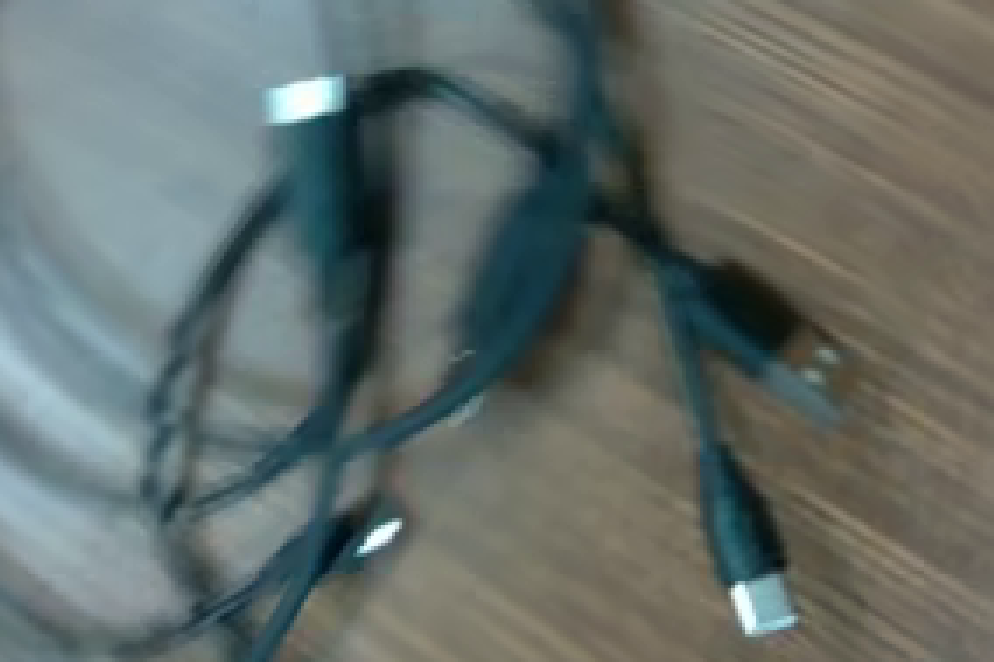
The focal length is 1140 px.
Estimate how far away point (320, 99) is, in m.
0.197
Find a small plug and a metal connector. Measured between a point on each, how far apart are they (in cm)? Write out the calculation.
Small plug: at (736, 513), depth ≈ 18.4 cm
Metal connector: at (761, 593), depth ≈ 18.6 cm
Difference in the image plane ≈ 1.5 cm
Depth difference = 18.6 − 18.4 = 0.2 cm
Distance = √(difference in the image plane² + depth difference²) = √(1.5² + 0.2²) = 1.5 cm
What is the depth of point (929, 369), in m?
0.174
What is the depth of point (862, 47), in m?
0.170
